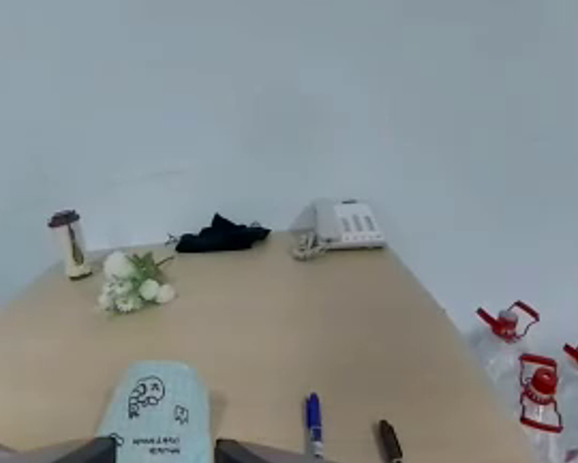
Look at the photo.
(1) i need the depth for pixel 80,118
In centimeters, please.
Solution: It's about 85.4 centimeters away.
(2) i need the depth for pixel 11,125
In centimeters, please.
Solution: It's about 82.6 centimeters away.
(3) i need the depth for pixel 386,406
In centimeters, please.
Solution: It's about 34.7 centimeters away.
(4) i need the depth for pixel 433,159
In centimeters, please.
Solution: It's about 96.1 centimeters away.
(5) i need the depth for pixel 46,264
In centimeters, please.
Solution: It's about 96.9 centimeters away.
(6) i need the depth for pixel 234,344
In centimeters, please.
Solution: It's about 46.5 centimeters away.
